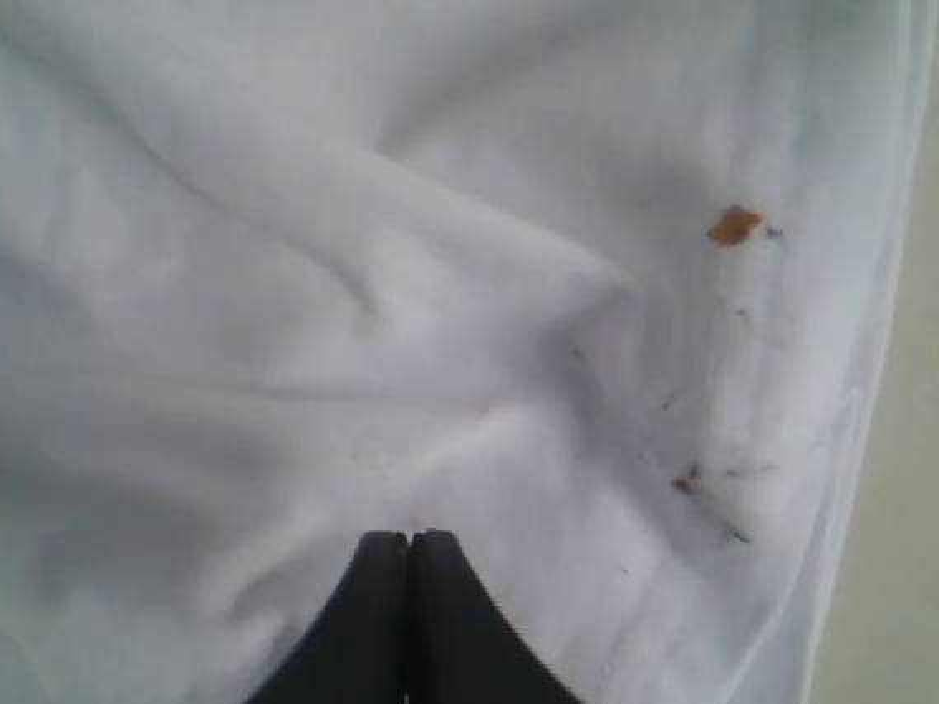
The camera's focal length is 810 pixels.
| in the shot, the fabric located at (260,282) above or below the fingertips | above |
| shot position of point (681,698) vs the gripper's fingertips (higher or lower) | lower |
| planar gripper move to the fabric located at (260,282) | left: 1.3 inches and up: 0.9 inches |
